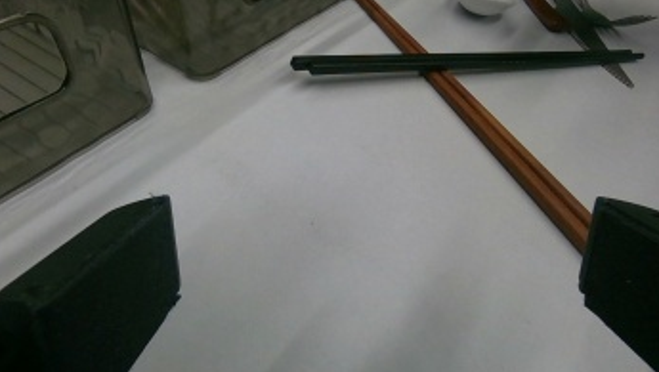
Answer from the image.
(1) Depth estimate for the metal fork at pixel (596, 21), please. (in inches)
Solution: 12.2 in
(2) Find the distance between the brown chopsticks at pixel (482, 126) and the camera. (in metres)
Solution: 0.212 m
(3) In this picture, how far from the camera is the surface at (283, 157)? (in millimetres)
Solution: 192 mm
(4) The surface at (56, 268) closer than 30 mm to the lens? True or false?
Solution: false
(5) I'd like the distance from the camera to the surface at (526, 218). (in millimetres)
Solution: 182 mm
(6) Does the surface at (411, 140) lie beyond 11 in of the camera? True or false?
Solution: false
